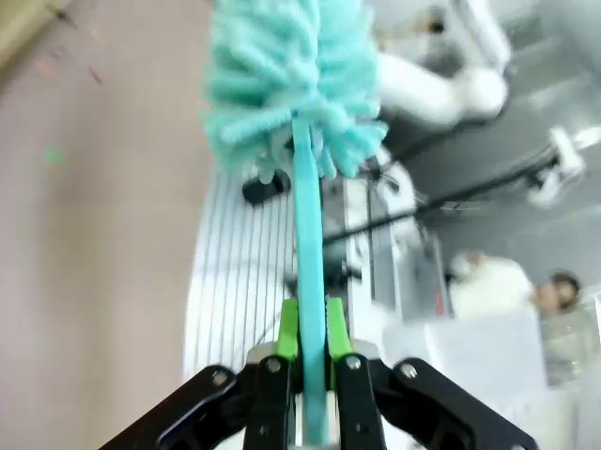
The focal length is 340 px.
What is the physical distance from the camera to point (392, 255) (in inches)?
46.10

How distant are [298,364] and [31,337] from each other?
0.370m

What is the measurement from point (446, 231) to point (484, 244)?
361 mm

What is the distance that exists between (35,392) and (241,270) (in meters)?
0.543

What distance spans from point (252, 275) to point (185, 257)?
0.995 ft

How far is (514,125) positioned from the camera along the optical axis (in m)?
2.555

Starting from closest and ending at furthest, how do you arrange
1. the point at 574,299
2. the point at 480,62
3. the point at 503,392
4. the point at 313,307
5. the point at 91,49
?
the point at 313,307
the point at 91,49
the point at 503,392
the point at 480,62
the point at 574,299

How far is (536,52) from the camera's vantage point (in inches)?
101.00

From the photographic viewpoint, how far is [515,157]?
8.079 ft

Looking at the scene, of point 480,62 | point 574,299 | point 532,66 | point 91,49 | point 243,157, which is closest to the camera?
point 243,157

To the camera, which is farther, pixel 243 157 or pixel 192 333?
pixel 192 333

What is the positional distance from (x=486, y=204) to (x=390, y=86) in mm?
2143

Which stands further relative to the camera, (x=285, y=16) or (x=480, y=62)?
(x=480, y=62)

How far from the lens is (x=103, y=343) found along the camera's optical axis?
14.46 inches

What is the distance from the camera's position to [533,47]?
2.594 m

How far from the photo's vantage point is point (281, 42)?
13.7 centimetres

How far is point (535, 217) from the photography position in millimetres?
2118

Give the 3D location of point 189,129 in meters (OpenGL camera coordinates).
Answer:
(-0.208, 0.187, -0.592)

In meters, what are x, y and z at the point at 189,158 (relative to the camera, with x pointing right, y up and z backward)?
(-0.199, 0.126, -0.573)

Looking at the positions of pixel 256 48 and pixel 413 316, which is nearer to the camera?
pixel 256 48

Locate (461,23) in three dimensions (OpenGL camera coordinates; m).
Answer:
(0.396, 0.511, -0.669)

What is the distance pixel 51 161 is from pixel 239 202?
0.510 meters

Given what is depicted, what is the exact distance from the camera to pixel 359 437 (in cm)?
7.4
